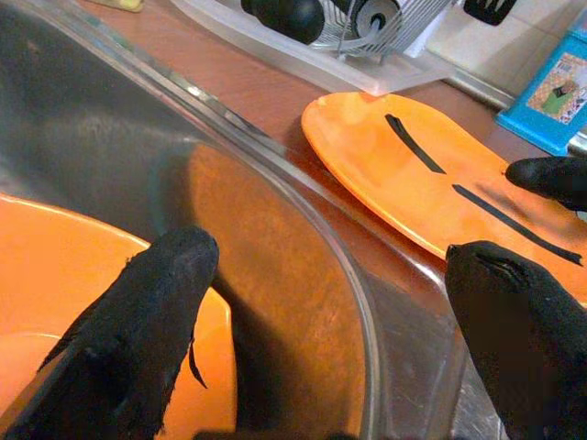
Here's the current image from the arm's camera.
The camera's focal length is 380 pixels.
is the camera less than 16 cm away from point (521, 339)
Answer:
yes
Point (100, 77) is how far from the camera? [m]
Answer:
Its depth is about 0.225 m.
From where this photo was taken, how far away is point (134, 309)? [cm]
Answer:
Its depth is about 6.7 cm.
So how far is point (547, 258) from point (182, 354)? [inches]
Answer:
The distance is about 9.7 in.
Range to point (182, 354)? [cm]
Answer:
Roughly 8.2 cm from the viewpoint.
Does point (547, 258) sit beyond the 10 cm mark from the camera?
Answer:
yes
